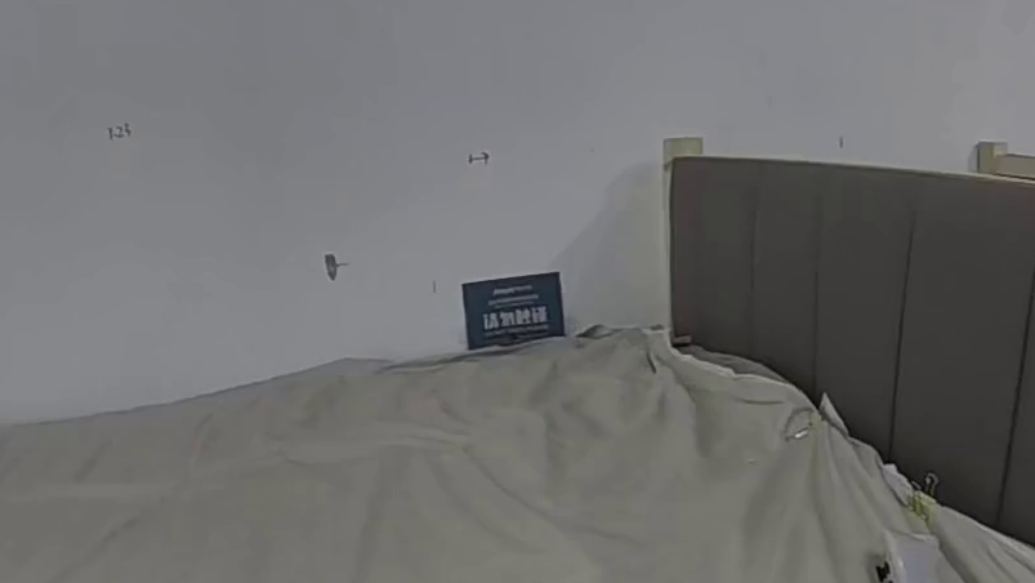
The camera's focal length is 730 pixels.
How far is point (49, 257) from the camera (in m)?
1.078
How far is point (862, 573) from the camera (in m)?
0.526
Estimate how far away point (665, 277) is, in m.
1.345
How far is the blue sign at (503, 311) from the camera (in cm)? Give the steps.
Real size ≈ 17.3 cm
Endpoints: (466, 316), (562, 305)
Size in pixels = √((562 − 466)² + (316 − 305)²) = 97 px
Depth = focal length × real size ÷ size in pixels = 730 × 17.3 ÷ 97 = 130.2 cm
